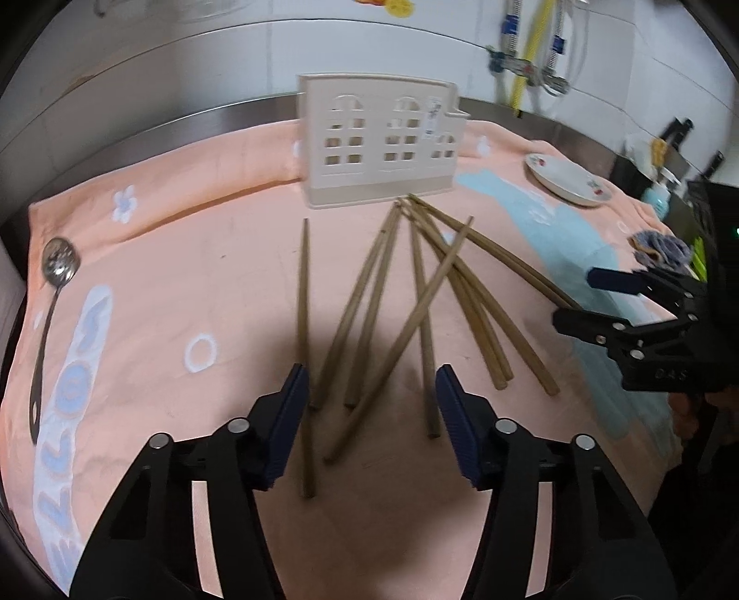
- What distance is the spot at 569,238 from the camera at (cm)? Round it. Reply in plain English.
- The spot at 569,238 is at a depth of 30 centimeters.
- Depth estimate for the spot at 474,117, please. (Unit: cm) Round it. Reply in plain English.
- The spot at 474,117 sits 39 centimeters from the camera.
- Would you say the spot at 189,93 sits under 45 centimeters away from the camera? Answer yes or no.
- Yes
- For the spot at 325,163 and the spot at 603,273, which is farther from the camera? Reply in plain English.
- Between the spot at 325,163 and the spot at 603,273, the one lying at greater depth is the spot at 325,163.
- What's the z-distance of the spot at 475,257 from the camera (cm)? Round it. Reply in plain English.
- The estimated depth of the spot at 475,257 from the camera is 25 centimeters.
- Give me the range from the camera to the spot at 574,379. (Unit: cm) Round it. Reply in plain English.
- From the lens, the spot at 574,379 is about 16 centimeters away.
